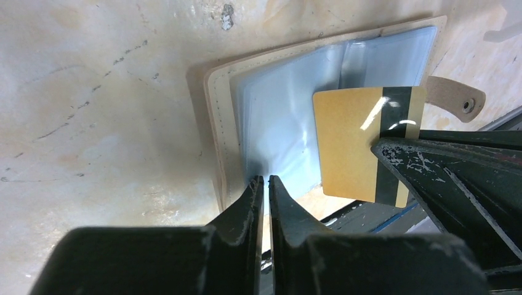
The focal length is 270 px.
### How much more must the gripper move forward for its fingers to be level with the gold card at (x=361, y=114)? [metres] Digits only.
0.022

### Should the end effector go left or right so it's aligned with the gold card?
right

